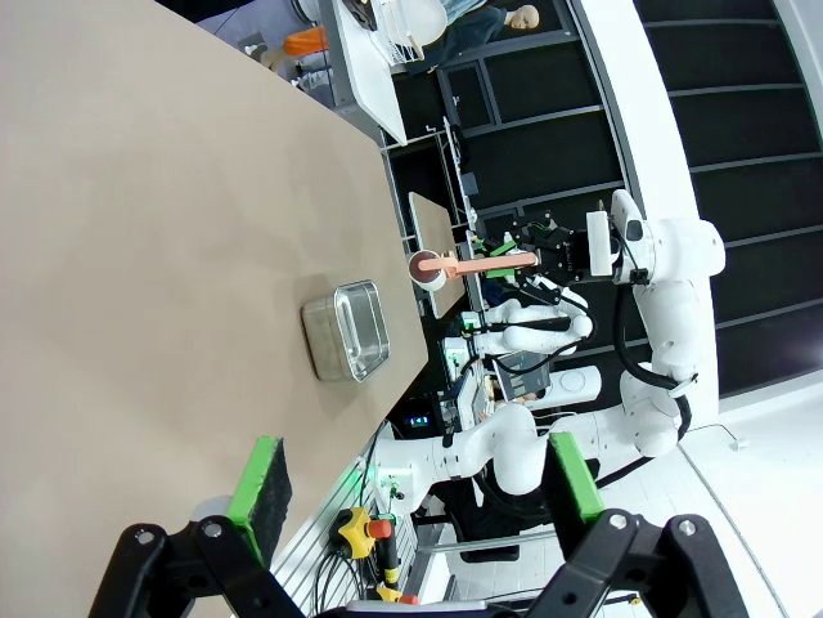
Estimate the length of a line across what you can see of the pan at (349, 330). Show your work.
Real span: about 11.7 cm
Opposite edges: (335, 289), (357, 381)
Span in the image = sqrt((357 - 335)^2 + (381 - 289)^2) = 95 px
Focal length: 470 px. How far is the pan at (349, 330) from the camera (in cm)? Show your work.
Distance from the camera = focal length * real span / span in the image = 470 * 11.7 / 95 = 57.9 cm
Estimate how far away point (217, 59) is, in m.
0.478
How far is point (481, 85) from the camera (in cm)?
377.2
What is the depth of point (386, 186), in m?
1.168
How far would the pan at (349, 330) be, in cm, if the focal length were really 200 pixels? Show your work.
Distance from the camera = focal length * real span / span in the image = 200 * 11.7 / 95 = 24.6 cm
